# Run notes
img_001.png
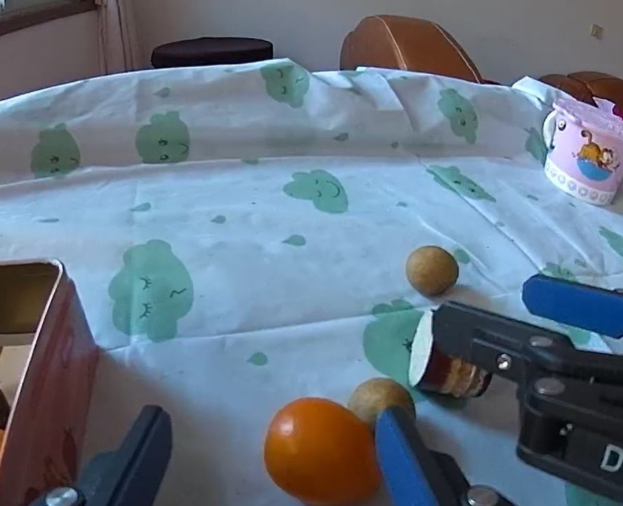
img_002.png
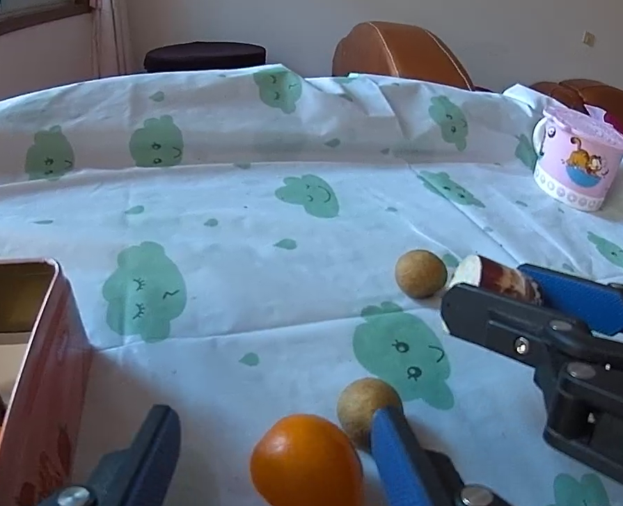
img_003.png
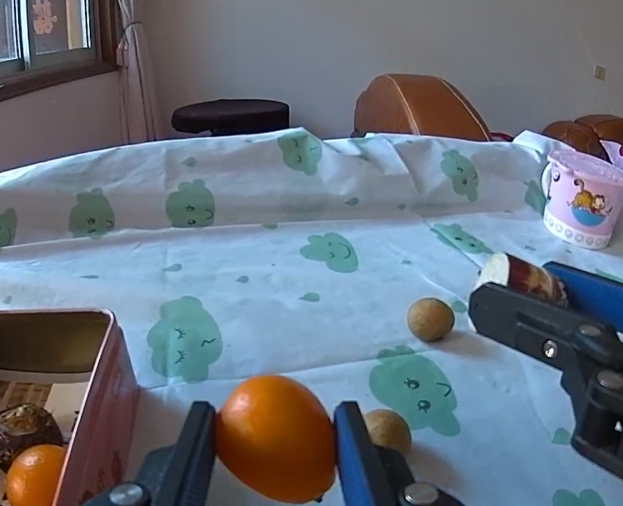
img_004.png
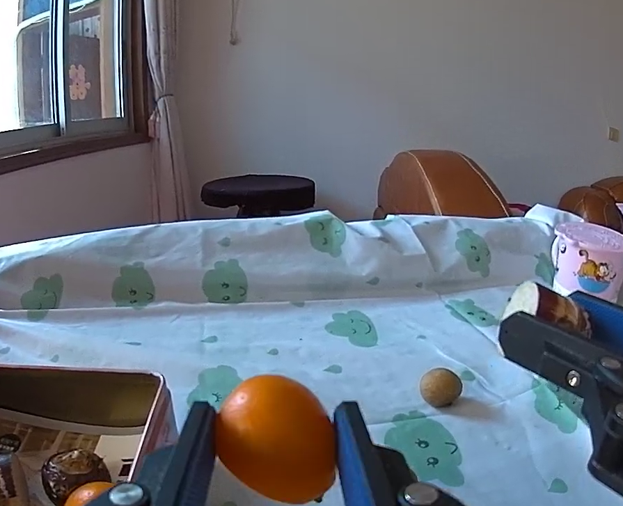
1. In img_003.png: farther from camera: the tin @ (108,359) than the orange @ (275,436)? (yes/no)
Yes.
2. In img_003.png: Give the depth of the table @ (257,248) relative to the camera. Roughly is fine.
Close to 33 centimeters.
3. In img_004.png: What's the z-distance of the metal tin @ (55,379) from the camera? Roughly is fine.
I'd estimate 21 centimeters.
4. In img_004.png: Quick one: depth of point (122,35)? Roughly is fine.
Roughly 193 centimeters.
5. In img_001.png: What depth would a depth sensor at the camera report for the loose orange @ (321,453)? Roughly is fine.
12 centimeters from the camera.
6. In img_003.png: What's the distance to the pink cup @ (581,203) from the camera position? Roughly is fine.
Somewhere near 37 centimeters.
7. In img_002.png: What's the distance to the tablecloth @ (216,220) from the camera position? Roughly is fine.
Its depth is about 26 centimeters.
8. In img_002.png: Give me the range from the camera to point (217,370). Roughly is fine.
It's 17 centimeters away.
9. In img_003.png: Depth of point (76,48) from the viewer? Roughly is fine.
Close to 176 centimeters.
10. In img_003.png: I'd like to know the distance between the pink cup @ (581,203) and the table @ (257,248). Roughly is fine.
Roughly 33 centimeters in a straight line.
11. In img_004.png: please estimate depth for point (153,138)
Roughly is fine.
221 centimeters.
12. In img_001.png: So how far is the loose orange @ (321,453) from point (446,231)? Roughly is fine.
Roughly 19 centimeters.
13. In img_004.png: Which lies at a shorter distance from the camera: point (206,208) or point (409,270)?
Point (409,270).
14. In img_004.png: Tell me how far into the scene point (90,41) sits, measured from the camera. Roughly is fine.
Looks like 177 centimeters.
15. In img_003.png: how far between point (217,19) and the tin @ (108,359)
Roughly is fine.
approx 248 centimeters
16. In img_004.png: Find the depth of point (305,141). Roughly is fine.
I'd say 248 centimeters.
